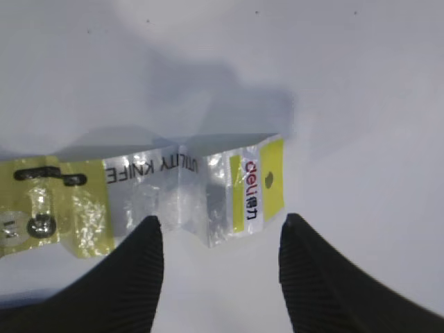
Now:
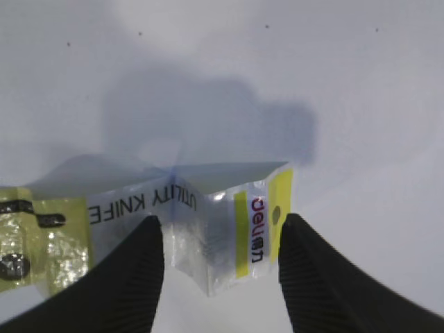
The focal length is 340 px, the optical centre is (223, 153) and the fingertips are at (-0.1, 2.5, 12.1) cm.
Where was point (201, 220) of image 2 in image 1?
[202, 182]
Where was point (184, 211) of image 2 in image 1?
[188, 174]
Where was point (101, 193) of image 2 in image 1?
[116, 157]
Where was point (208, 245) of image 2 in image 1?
[208, 205]
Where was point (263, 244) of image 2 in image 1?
[257, 203]
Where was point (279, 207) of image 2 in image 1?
[272, 172]
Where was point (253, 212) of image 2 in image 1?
[247, 174]
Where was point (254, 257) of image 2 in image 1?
[249, 214]
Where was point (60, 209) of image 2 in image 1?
[82, 170]
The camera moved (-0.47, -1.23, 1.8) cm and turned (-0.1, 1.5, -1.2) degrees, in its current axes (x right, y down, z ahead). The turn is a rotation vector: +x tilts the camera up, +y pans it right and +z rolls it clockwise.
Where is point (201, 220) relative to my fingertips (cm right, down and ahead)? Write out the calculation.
In image 1: (202, 182)
Lens distortion: small
With the camera's turn undone = (202, 182) rotated by (0.1, -1.5, 1.2) degrees = (192, 181)
Disparity in y = 181 - 220 = -39 px
Pixels from centre = 181 - 153 = 28 px
Depth = (focal length * move down - pixels from centre * move ahead) / disparity = (340 * (-1.23) - 28 * 1.8) / (-39) = (-418.2 - 50.4) / (-39) = -468.6 / (-39) = 12.0 cm
Right of the camera = (x - centre x) * depth / focal length = (201 - 223) * 12.0 / 340 = -0.8 cm
Down from the camera = (y - centre y) * depth / focal length = (220 - 153) * 12.0 / 340 = 2.4 cm
From the fingertips = (right, down, depth) - fingertips = (-0.8, 2.4, 12.0) - (-0.1, 2.5, 12.1) = (-0.7, -0.1, -0.1) cm
Between the fingers? yes
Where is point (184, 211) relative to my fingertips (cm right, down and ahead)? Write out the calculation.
In image 1: (188, 174)
Lens distortion: small
With the camera's turn undone = (188, 174) rotated by (0.1, -1.5, 1.2) degrees = (179, 173)
Disparity in y = 173 - 211 = -38 px
Pixels from centre = 173 - 153 = 20 px
Depth = (focal length * move down - pixels from centre * move ahead) / disparity = (340 * (-1.23) - 20 * 1.8) / (-38) = (-418.2 - 36) / (-38) = -454.2 / (-38) = 12.0 cm
Right of the camera = (x - centre x) * depth / focal length = (184 - 223) * 12.0 / 340 = -1.4 cm
Down from the camera = (y - centre y) * depth / focal length = (211 - 153) * 12.0 / 340 = 2.0 cm
From the fingertips = (right, down, depth) - fingertips = (-1.4, 2.0, 12.0) - (-0.1, 2.5, 12.1) = (-1.3, -0.5, -0.1) cm
Between the fingers? yes
